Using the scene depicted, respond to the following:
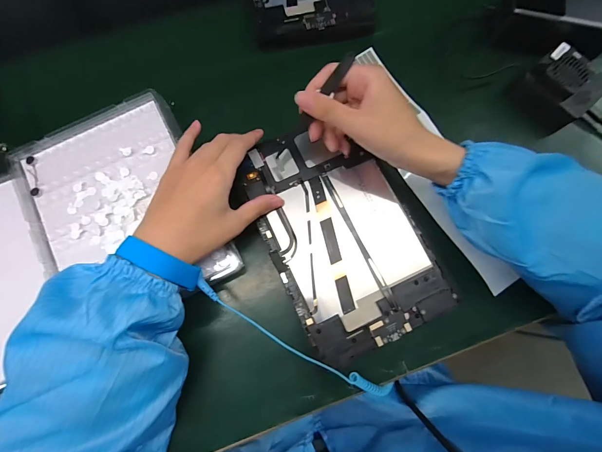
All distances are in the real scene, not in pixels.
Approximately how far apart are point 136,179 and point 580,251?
16.25 inches

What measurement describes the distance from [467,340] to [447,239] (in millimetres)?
107

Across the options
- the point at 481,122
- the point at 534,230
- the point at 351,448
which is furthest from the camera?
the point at 481,122

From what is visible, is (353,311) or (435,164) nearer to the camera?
(435,164)

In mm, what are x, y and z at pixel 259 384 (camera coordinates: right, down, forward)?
(-42, 161, 310)

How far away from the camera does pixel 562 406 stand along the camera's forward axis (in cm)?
21.8

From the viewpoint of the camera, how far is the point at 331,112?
26.5 cm

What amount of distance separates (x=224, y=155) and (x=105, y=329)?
163 millimetres

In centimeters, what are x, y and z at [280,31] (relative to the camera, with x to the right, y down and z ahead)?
(-2.5, -24.0, 37.8)

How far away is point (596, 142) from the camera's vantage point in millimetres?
372

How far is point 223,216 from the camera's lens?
26.8 centimetres

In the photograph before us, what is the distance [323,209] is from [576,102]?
30.7 cm

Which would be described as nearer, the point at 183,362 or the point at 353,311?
the point at 183,362

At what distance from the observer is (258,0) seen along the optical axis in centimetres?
39.0

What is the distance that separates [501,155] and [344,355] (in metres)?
0.227

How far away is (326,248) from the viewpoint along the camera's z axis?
0.311m

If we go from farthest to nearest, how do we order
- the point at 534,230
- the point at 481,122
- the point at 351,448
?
the point at 481,122, the point at 351,448, the point at 534,230

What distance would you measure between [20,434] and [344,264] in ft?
0.913

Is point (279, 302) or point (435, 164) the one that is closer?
point (435, 164)

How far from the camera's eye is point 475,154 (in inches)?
10.28

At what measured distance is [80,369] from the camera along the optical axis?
21.7 cm

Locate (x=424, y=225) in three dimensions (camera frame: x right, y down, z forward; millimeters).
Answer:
(134, -1, 333)

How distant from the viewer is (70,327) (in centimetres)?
19.7
